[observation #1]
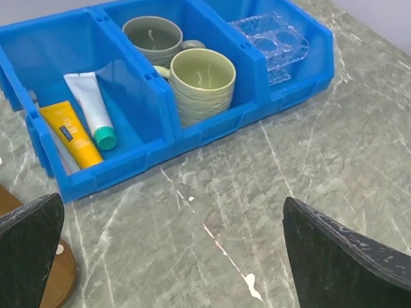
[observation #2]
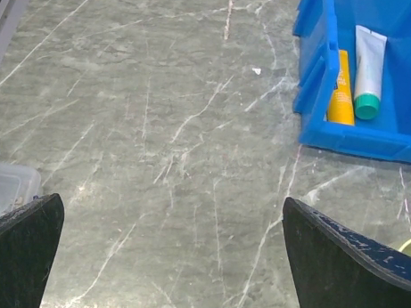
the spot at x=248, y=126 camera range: 47 cm
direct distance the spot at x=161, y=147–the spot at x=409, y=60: 34 cm
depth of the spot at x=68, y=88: 46 cm
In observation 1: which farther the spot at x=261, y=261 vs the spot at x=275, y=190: the spot at x=275, y=190
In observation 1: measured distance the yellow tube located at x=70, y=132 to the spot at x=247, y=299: 31 cm
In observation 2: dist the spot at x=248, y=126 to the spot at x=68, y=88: 22 cm
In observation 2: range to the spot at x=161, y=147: 44 cm
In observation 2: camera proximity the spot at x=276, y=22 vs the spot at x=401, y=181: the spot at x=401, y=181
